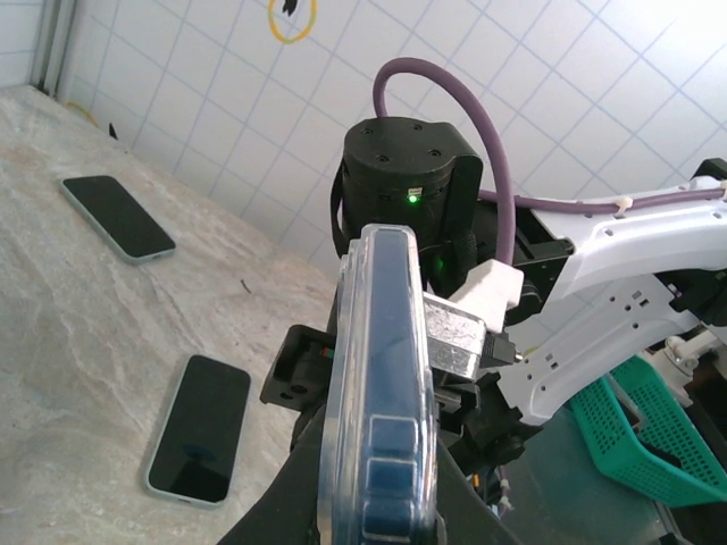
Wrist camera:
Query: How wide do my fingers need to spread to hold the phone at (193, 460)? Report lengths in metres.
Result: 0.068 m
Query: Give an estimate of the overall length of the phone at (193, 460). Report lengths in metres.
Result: 0.144 m
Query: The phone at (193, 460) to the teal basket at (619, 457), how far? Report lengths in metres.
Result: 0.683 m
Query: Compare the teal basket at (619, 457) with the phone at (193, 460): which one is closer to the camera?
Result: The phone
